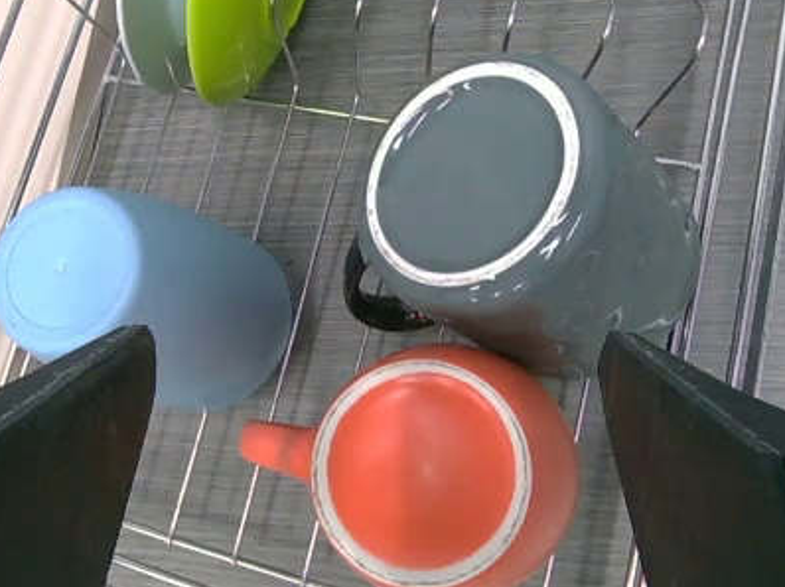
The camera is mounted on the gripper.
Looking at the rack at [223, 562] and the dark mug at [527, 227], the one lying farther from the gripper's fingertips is the rack.
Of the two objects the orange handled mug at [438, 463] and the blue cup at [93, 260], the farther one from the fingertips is the blue cup.
